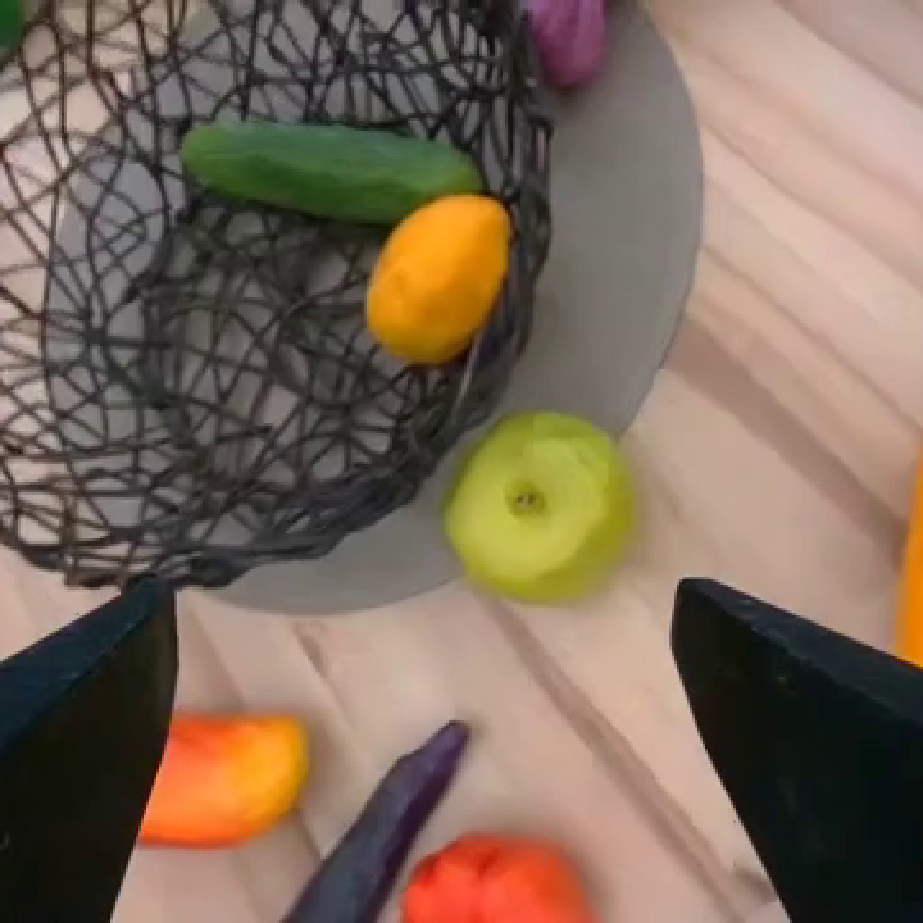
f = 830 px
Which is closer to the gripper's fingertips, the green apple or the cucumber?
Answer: green apple
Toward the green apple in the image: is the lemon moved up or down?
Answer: down
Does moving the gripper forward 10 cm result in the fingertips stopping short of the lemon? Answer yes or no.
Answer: yes
